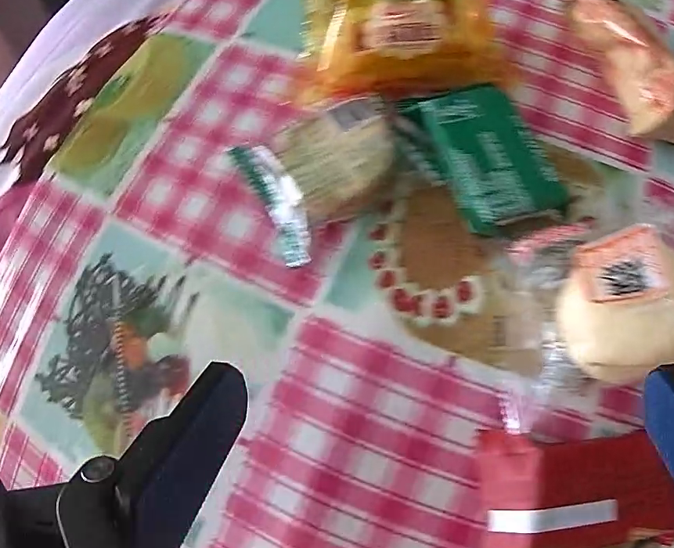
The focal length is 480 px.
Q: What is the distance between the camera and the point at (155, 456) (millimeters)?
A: 79 millimeters or so.
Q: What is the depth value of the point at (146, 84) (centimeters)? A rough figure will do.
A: I'd say 26 centimeters.
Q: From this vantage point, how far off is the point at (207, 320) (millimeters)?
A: The depth is 204 millimeters.
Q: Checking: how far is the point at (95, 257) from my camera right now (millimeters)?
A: It's about 226 millimeters away.
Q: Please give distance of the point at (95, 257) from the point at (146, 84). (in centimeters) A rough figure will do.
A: Looks like 11 centimeters.
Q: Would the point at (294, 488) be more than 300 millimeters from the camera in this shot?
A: No
